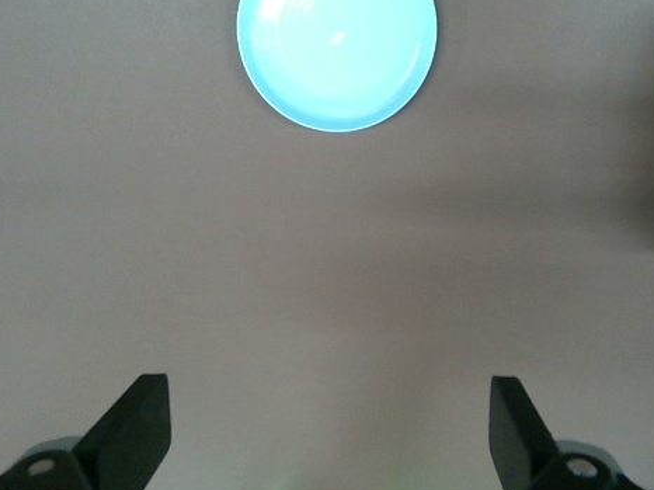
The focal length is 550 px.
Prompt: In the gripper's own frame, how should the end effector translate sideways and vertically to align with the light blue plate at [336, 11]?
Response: 0.016 m left and 0.208 m up

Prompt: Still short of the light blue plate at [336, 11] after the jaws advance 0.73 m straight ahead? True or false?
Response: False

